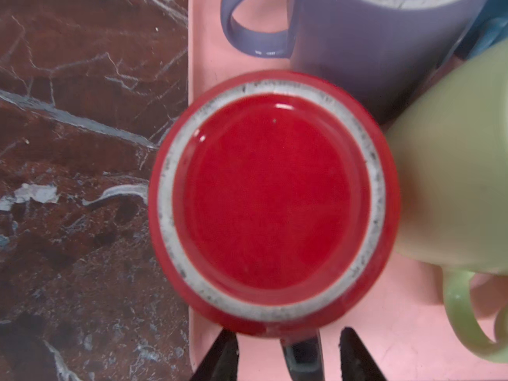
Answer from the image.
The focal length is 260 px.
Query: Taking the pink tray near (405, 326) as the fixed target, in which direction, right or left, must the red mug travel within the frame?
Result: right
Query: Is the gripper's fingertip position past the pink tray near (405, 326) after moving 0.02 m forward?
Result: no
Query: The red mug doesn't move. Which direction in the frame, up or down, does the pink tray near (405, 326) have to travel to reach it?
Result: up
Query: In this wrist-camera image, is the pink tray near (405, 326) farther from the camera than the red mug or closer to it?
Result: farther
